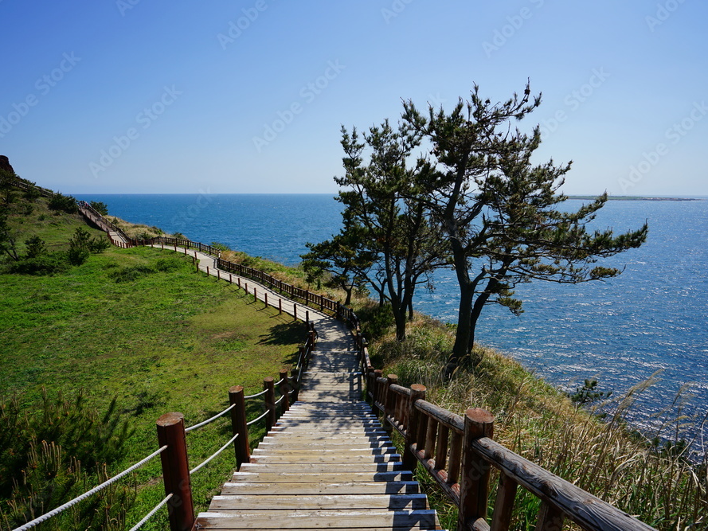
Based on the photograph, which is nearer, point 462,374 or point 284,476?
point 284,476

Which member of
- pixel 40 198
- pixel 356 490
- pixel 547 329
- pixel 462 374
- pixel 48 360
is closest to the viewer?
pixel 356 490

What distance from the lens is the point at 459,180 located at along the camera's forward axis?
14242mm

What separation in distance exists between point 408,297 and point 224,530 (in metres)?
15.2

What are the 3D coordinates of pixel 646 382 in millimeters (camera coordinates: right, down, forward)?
(3552, 1424, 4382)

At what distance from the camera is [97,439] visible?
746cm

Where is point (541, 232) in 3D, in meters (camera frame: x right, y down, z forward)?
(6.81, -1.19, 13.03)

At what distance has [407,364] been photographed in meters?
12.0

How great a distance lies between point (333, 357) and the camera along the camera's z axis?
47.0ft

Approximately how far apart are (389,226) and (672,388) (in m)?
17.6

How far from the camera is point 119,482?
20.5ft

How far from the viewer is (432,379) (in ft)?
31.1

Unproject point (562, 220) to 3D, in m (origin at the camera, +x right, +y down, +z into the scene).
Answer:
(7.40, -1.61, 12.72)

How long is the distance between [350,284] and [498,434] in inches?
742

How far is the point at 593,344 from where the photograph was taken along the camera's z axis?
25.0 m

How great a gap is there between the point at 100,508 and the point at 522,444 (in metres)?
6.04

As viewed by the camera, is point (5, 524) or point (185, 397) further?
point (185, 397)

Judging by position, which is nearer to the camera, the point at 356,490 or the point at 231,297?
the point at 356,490

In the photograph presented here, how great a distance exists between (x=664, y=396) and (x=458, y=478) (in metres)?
21.1

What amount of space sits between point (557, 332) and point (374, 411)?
23572 mm

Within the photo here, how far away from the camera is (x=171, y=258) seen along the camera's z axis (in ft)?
101

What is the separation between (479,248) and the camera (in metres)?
15.1

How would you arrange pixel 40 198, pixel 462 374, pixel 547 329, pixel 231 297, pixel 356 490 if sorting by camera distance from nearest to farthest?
pixel 356 490
pixel 462 374
pixel 231 297
pixel 547 329
pixel 40 198
